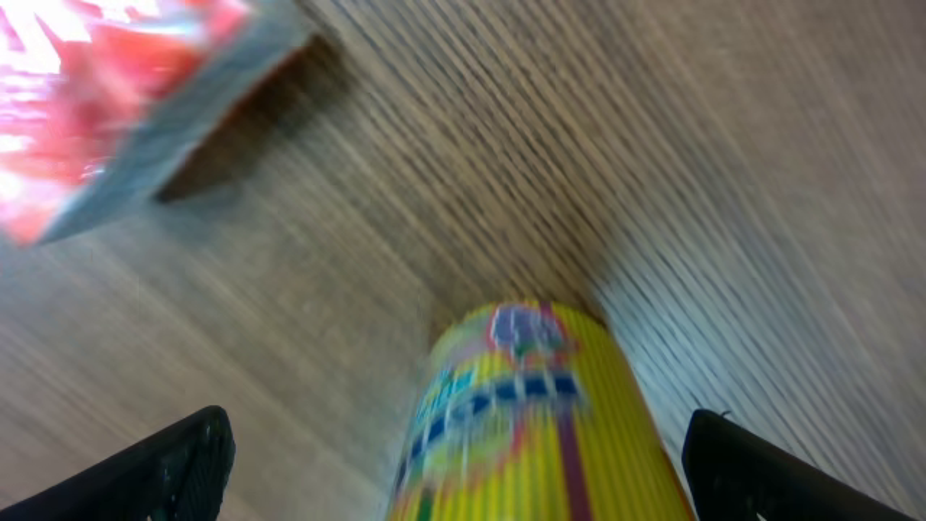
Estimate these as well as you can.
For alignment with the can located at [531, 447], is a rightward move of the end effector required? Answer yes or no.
yes

